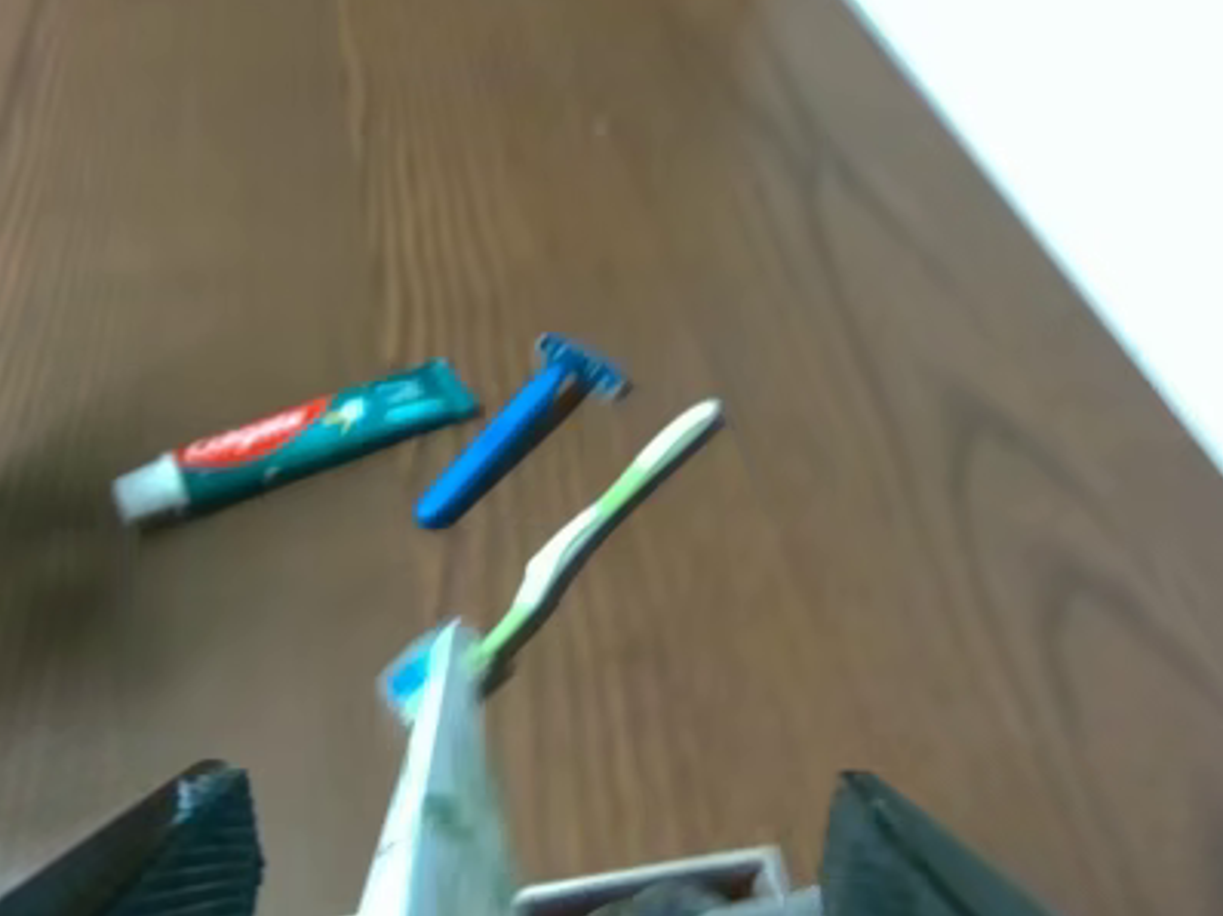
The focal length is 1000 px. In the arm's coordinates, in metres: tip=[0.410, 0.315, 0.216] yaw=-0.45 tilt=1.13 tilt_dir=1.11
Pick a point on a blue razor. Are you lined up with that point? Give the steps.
Blue razor: at (579, 373)
Where the gripper would land, going straight down: below the image
Gap right in the image ≈ 0.027 m
Gap up in the image ≈ 0.285 m
Image right, in the arm's axes = (cos(yaw), sin(yaw)) = (cos(-0.45), sin(-0.45)) = (0.900, -0.435)
Image up, in the arm's axes = (-sin(yaw), cos(yaw)) = (0.435, 0.900)
Move = gap right * image right + gap up * image up = 0.027 * (0.900, -0.435) + 0.285 * (0.435, 0.900) = (0.148, 0.245) m
Goal = tip + move = (0.410, 0.315) + (0.148, 0.245) = (0.558, 0.560) m
Length of the move = sqrt(0.148^2 + 0.245^2) = 0.286 m
Lined up (within 0.02 m)? 0.286 >= 0.02, so no
